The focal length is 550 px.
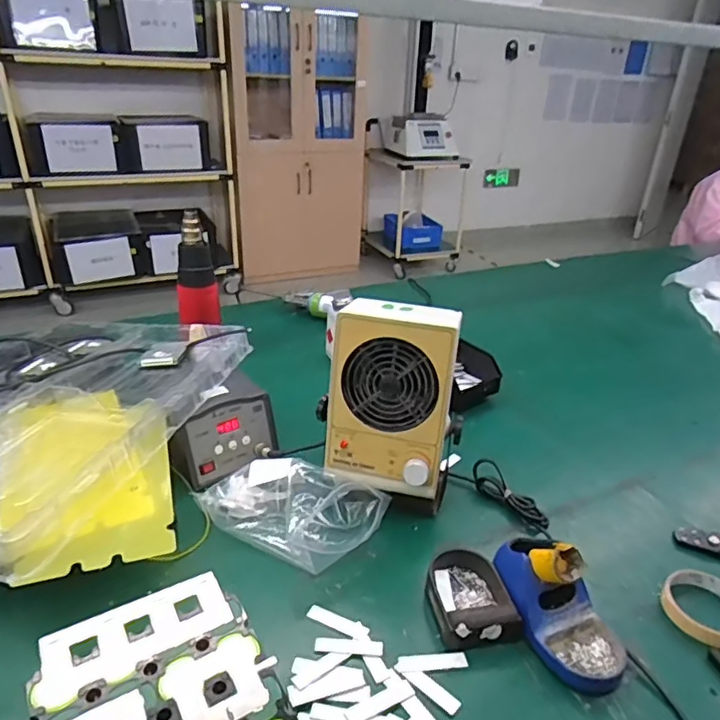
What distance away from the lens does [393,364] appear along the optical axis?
0.629m

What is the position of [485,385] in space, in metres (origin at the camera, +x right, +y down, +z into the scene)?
(0.206, 0.042, 0.907)

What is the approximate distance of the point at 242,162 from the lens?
8.679 ft

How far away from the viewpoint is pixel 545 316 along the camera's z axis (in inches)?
46.28

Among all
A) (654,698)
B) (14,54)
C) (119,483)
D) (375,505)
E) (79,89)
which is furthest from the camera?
(79,89)

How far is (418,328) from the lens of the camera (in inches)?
23.71

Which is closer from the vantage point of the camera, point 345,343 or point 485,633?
point 485,633

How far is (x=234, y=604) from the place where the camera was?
16.00 inches

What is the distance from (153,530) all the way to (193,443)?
0.175m

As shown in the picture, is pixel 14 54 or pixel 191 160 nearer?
pixel 14 54

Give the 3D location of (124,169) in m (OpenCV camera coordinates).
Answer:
(-1.051, -0.852, 2.468)

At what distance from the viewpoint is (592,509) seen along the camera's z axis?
718 mm

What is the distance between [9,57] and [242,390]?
7.235 ft

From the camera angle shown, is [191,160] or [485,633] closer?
[485,633]

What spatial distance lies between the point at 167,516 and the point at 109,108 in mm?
2519

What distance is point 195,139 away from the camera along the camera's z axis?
8.120 ft

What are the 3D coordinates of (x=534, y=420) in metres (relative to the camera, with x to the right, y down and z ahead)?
(0.281, 0.098, 0.891)

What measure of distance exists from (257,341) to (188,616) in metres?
0.764

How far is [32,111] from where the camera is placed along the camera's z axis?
2.369m

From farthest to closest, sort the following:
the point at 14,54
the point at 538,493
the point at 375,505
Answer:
1. the point at 14,54
2. the point at 538,493
3. the point at 375,505

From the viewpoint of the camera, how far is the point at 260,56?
2570mm

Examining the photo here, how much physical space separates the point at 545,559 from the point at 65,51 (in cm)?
259.2

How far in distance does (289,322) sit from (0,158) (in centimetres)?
183.7
